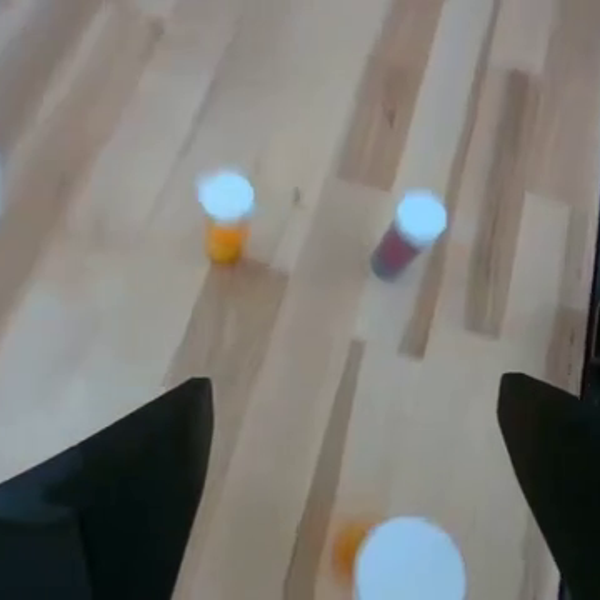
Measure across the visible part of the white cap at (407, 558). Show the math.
Real span ≈ 4.4 cm
Edges: (357, 558), (460, 558)
Span in the image = 460 - 357 = 103 px
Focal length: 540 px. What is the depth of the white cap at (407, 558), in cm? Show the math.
Distance = focal length × real span / span in the image = 540 × 4.4 / 103 = 23.1 cm
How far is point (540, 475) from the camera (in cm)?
9.0
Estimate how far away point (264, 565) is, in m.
0.264
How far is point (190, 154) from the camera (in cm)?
32.9
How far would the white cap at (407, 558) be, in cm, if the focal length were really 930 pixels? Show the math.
Distance = focal length × real span / span in the image = 930 × 4.4 / 103 = 39.7 cm
